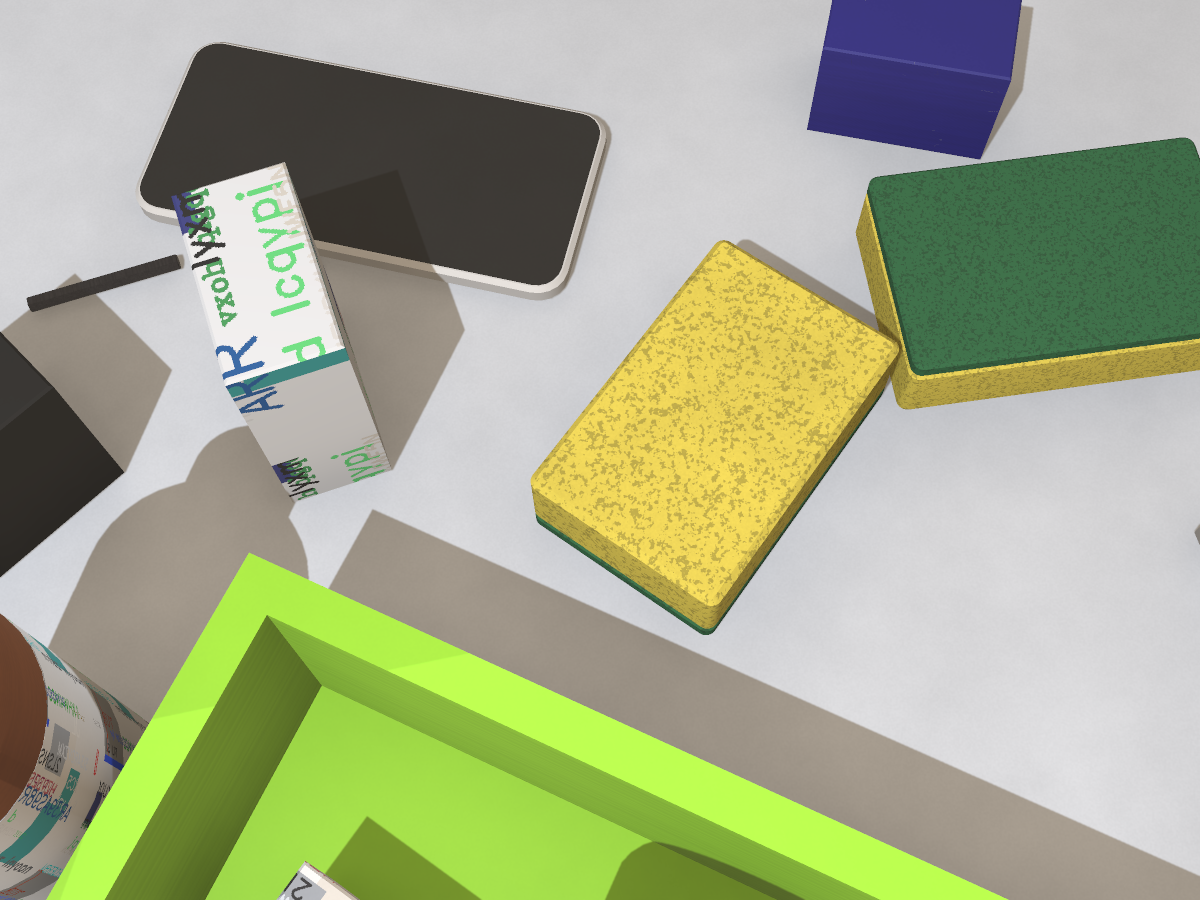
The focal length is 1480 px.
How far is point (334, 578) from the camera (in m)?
0.445
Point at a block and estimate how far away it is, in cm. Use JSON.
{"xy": [916, 72], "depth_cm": 46.5}
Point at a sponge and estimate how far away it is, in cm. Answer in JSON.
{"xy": [712, 434], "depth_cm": 42.6}
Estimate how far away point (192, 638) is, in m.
0.438
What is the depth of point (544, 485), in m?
0.421
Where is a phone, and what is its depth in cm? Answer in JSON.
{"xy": [389, 165], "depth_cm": 49.2}
